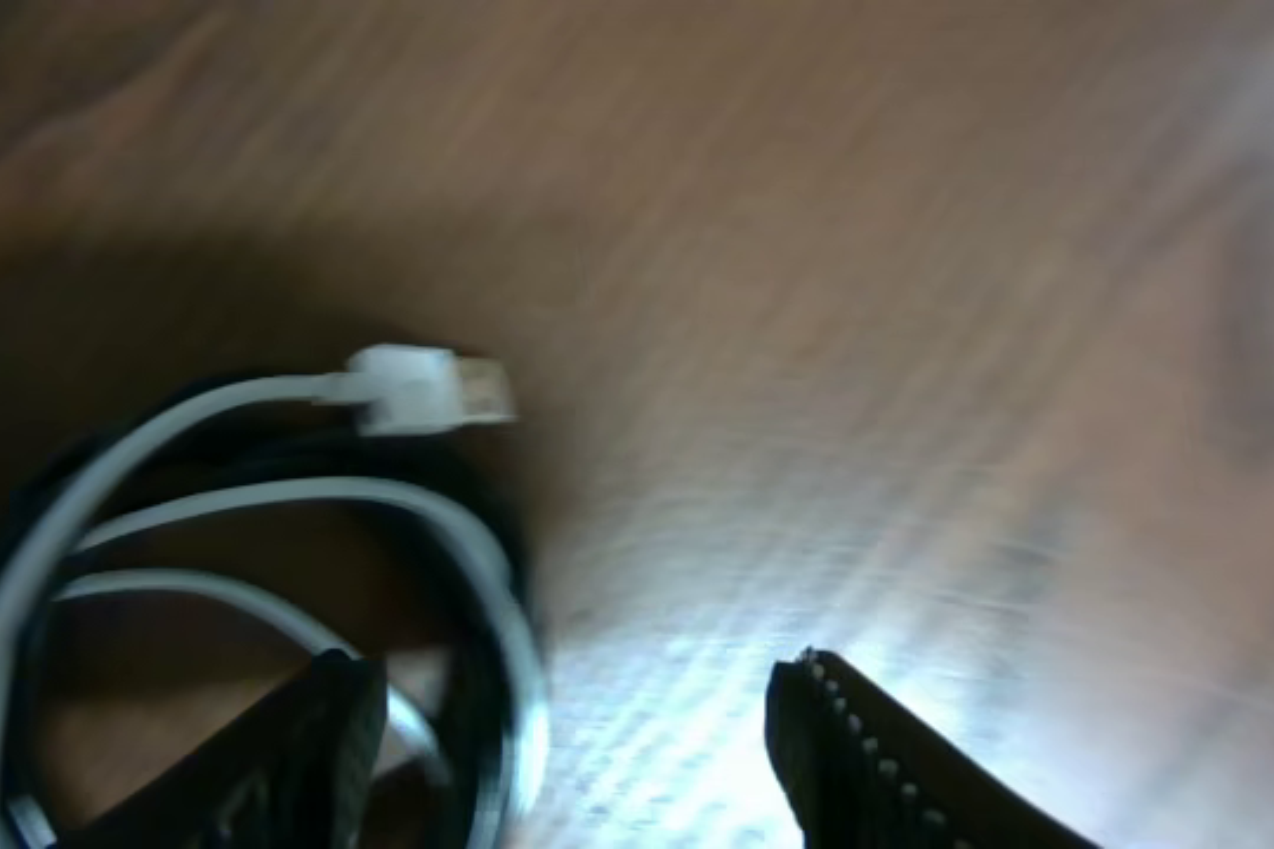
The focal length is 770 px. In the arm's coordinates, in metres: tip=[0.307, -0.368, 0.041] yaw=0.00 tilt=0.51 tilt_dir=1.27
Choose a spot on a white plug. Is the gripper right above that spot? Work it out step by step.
White plug: pixel (437, 390)
Spot straight below the gripper: (535, 618)
Gap right in the image: about -0.018 m
Gap up in the image: about 0.041 m
Image right, in the arm's axes = (cos(yaw), sin(yaw)) = (cos(0.00), sin(0.00)) = (1.000, 0.000)
Image up, in the arm's axes = (-sin(yaw), cos(yaw)) = (0.000, 1.000)
Move = gap right * image right + gap up * image up = -0.018 * (1.000, 0.000) + 0.041 * (0.000, 1.000) = (-0.018, 0.041) m
New position = tip + move = (0.307, -0.368) + (-0.018, 0.041) = (0.289, -0.327) m
Distance to move = sqrt((-0.018)^2 + 0.041^2) = 0.045 m
Lined up (within 0.02 m)? 0.045 >= 0.02, so no
